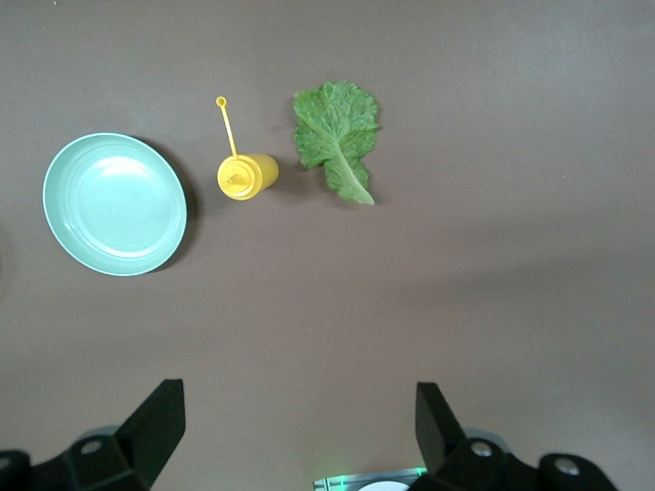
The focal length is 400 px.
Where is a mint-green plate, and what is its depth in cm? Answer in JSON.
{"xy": [115, 204], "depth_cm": 56.1}
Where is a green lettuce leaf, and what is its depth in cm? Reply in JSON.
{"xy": [338, 127], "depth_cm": 51.9}
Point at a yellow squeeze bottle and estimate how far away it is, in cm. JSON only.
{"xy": [247, 174], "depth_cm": 40.5}
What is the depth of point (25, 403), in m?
0.64
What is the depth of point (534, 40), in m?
0.51
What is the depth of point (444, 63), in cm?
51.7
